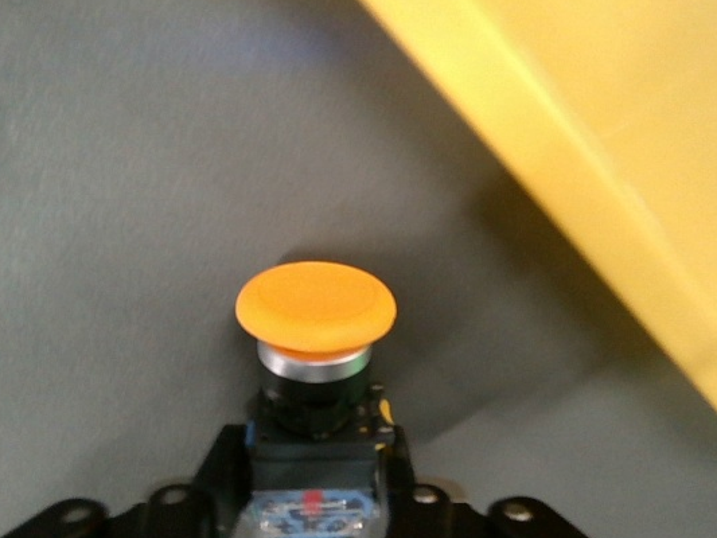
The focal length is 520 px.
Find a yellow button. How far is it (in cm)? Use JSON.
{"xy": [315, 310], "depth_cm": 12.4}
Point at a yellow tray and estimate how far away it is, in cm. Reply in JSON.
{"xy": [606, 70], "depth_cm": 13.0}
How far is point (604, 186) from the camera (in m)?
0.117
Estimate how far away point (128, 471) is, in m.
0.160
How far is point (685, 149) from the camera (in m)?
0.139
